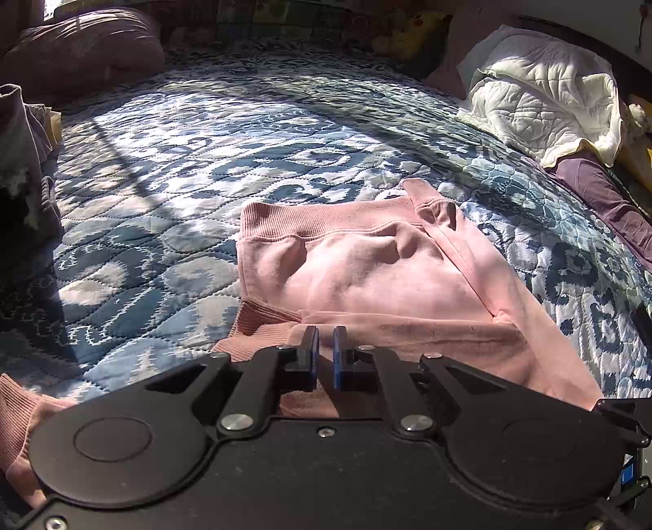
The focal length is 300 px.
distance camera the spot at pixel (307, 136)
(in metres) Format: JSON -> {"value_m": 0.453}
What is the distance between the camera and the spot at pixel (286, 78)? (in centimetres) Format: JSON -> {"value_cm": 79.6}
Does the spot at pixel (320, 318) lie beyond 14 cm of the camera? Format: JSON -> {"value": true}
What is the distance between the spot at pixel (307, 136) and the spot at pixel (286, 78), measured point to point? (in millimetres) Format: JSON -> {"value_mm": 504}
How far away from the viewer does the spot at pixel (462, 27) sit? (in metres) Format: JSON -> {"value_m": 0.974}
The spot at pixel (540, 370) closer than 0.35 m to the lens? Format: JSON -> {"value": true}
